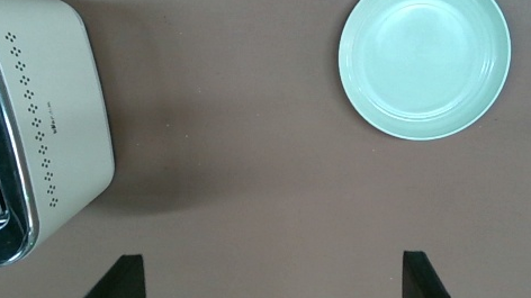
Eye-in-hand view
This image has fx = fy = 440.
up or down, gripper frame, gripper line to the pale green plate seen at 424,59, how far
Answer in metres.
Up: 0.077m.
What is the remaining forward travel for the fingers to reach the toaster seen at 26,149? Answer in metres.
0.218m.
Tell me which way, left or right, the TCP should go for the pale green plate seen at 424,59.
Right.
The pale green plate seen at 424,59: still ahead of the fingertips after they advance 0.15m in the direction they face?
Yes.
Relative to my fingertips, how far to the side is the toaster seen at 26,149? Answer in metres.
Left: 0.235m.
